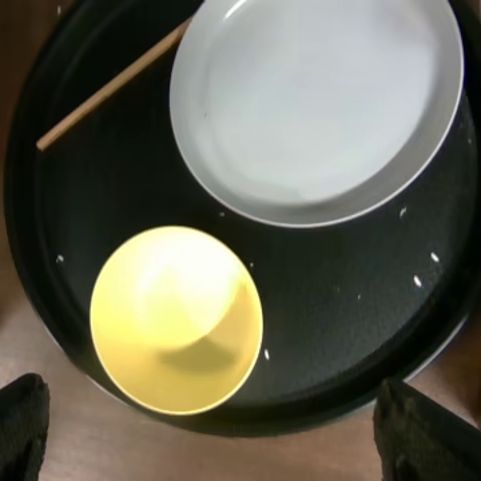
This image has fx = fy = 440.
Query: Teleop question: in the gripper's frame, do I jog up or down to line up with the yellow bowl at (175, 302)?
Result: down
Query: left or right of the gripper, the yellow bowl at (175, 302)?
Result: left
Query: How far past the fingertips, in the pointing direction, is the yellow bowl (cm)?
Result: 19.7 centimeters
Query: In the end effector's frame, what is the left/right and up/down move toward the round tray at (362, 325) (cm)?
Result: right by 10.0 centimeters, down by 9.9 centimeters
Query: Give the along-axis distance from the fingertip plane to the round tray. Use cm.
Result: 16.5 centimeters
